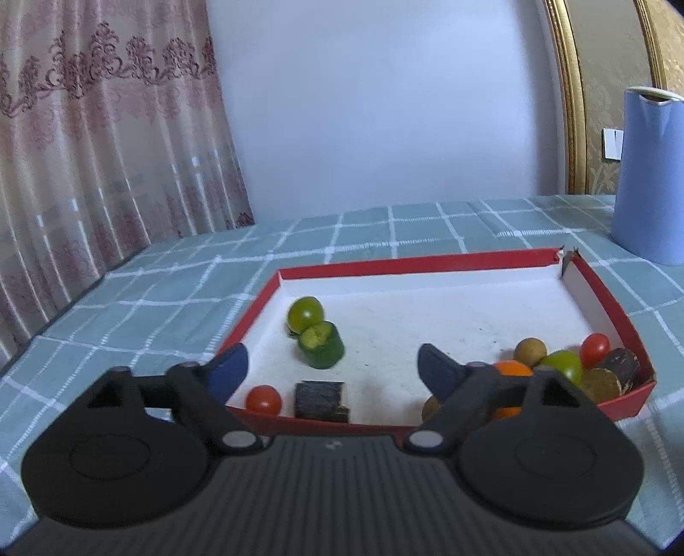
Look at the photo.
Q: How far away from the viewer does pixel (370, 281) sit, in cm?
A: 31.8 centimetres, roughly.
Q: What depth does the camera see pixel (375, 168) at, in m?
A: It's roughly 1.029 metres from the lens.
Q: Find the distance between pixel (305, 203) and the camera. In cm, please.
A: Pixel (305, 203) sits about 119.5 centimetres away.
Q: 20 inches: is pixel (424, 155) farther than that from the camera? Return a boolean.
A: true
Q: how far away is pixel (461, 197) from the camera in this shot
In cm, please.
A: It's about 96.4 centimetres away.
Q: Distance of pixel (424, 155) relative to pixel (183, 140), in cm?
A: Best guess: 86.6 centimetres.
